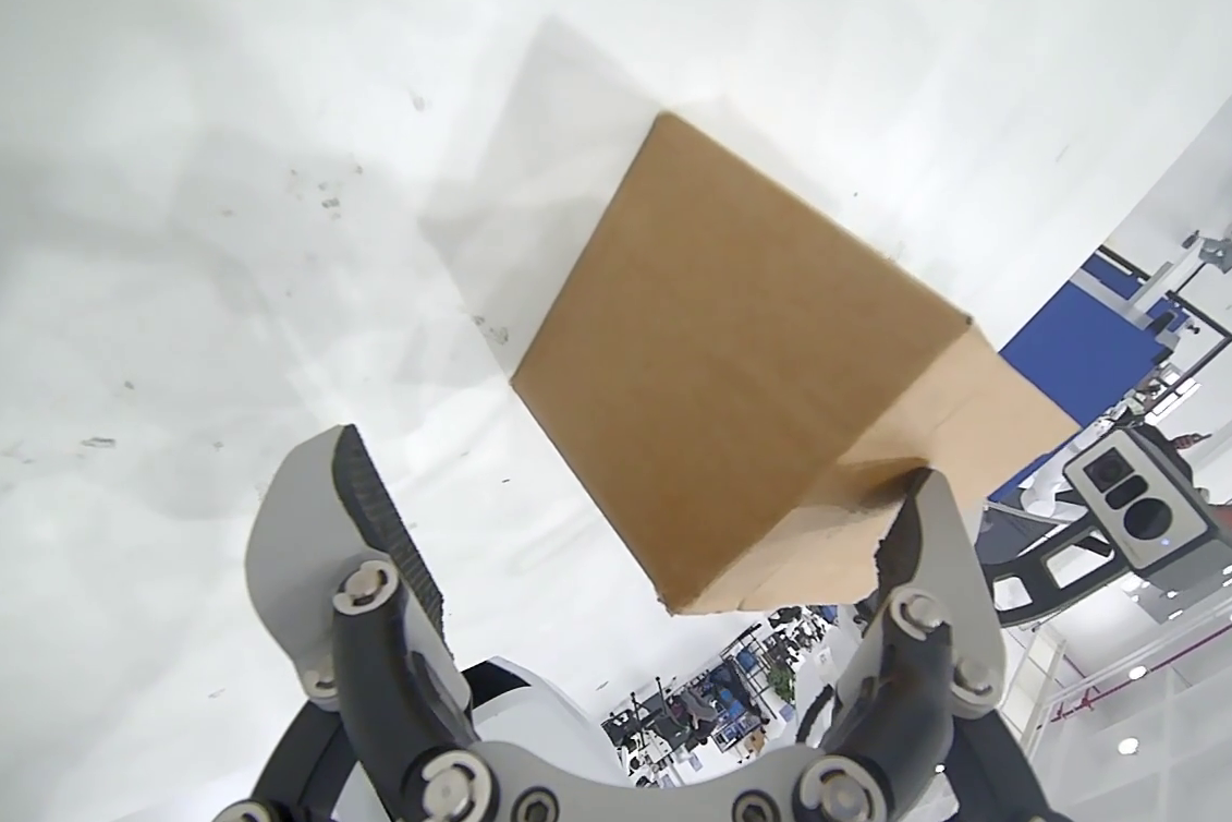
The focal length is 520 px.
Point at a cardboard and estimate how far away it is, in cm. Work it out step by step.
Pixel: (740, 379)
Edges: (655, 585), (879, 255)
Apparent size = √((879 - 655)² + (585 - 255)²) = 399 px
Physical size ≈ 7.8 cm
Depth = focal length × physical size / apparent size = 520 × 7.8 / 399 = 10.2 cm
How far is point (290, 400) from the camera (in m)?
0.112
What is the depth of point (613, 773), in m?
0.465
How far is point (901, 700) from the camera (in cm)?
6.9
